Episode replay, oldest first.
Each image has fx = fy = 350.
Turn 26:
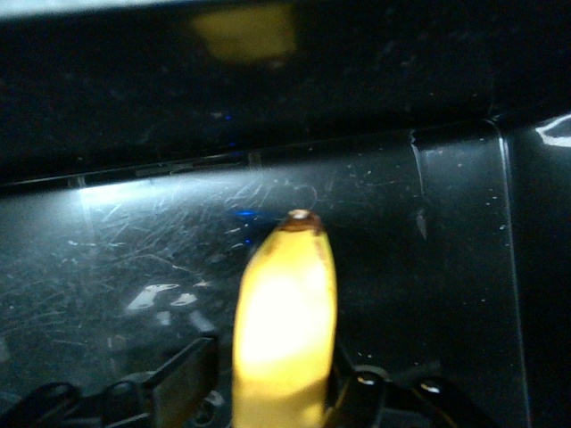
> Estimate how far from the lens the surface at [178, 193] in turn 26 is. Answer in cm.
14.5 cm
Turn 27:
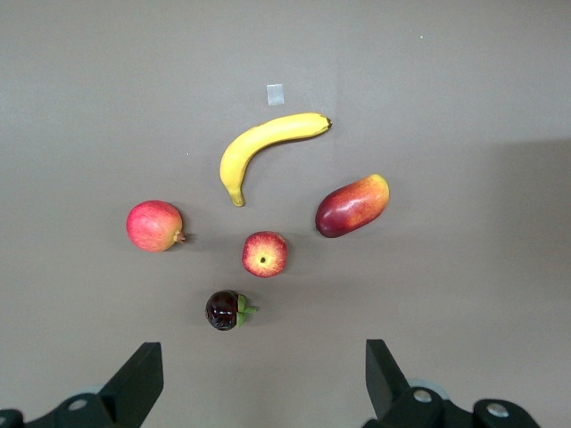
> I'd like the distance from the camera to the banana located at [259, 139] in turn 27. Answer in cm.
50.1 cm
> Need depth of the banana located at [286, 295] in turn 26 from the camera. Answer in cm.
10.2 cm
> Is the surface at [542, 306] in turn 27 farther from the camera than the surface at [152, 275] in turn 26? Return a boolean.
true
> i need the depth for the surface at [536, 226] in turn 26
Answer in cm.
15.2 cm
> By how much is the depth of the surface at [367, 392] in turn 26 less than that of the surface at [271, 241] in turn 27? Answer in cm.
39.5 cm
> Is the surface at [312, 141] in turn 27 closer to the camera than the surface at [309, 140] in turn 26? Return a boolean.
false
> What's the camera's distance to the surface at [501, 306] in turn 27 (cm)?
56.6 cm
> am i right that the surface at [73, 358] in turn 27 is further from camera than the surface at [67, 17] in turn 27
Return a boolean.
true
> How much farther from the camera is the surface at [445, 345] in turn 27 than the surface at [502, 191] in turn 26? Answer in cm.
42.3 cm
